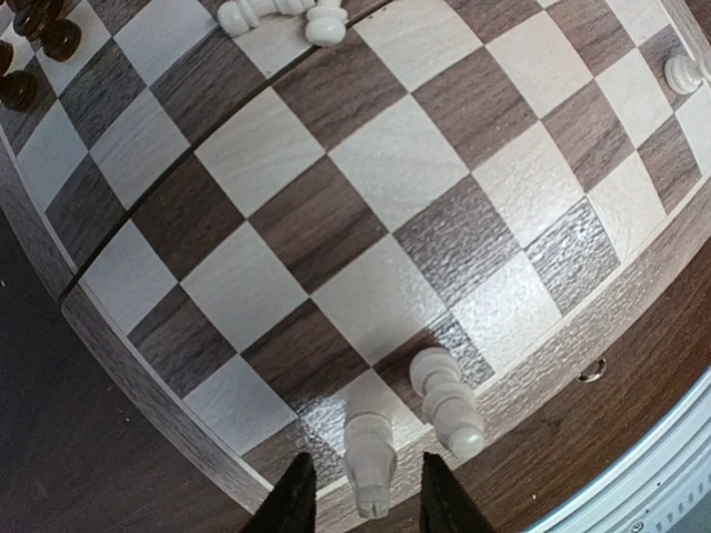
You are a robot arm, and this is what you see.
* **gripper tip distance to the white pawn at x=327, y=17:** 5.0 inches
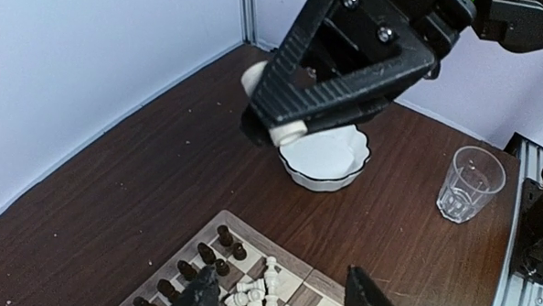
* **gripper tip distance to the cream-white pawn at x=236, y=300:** 9.6 inches
